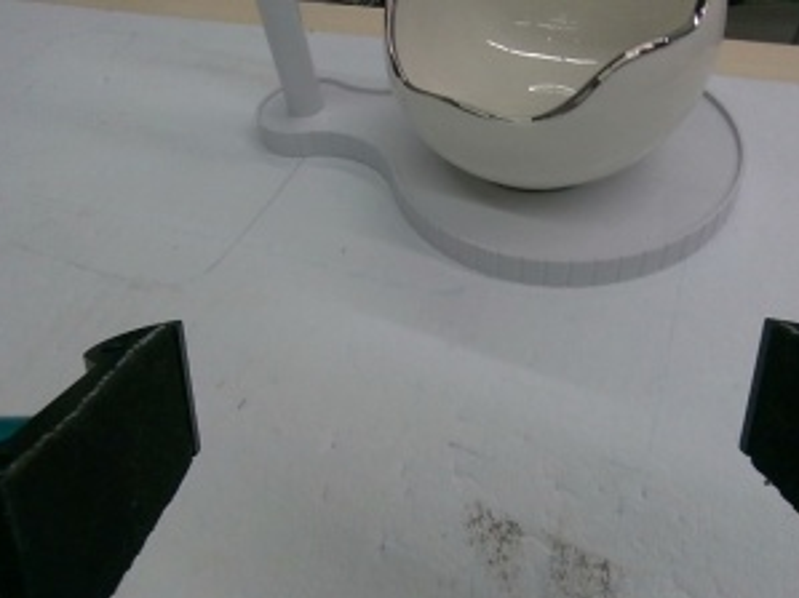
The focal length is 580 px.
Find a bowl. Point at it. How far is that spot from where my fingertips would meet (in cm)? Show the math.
Where the fingertips would meet: at (451, 353), depth ≈ 11.2 cm
Bowl: at (546, 86), depth ≈ 28.5 cm
Forward = object depth − fingertip depth = 28.5 − 11.2 = 17.3 cm
Right of the fingertips ≈ 6.0 cm
Down from the fingertips ≈ -12.1 cm
Straight-line distance = √(forward² + right² + down²) = √(17.3² + 6.0² + (-12.1)²) = 21.9 cm
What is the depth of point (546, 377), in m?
0.224
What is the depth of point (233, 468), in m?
0.213
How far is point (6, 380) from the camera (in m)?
0.250
